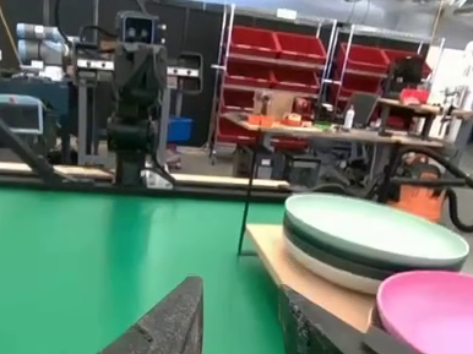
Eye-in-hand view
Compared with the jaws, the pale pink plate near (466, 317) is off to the right.
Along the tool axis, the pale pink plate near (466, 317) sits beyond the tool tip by 20.1 centimeters.
